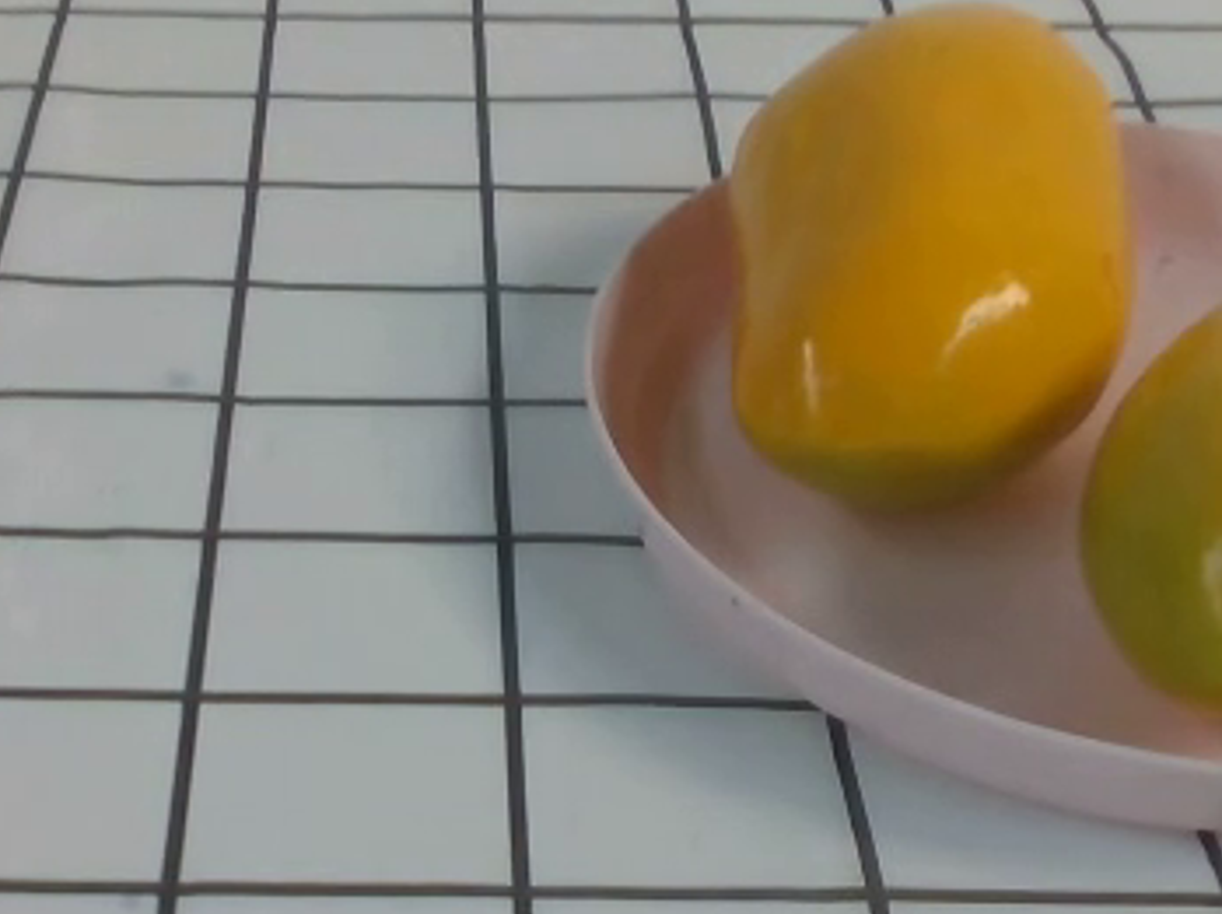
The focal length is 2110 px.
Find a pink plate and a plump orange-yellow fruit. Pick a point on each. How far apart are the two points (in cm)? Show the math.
Pink plate: at (950, 635), depth ≈ 31.7 cm
Plump orange-yellow fruit: at (926, 190), depth ≈ 30.9 cm
Difference across the image ≈ 6.5 cm
Depth difference = 31.7 - 30.9 = 0.8 cm
Distance = sqrt(difference across the image^2 + depth difference^2) = sqrt(6.5^2 + 0.8^2) = 6.5 cm
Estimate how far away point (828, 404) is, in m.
0.308
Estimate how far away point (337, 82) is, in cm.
46.0
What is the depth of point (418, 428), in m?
0.362
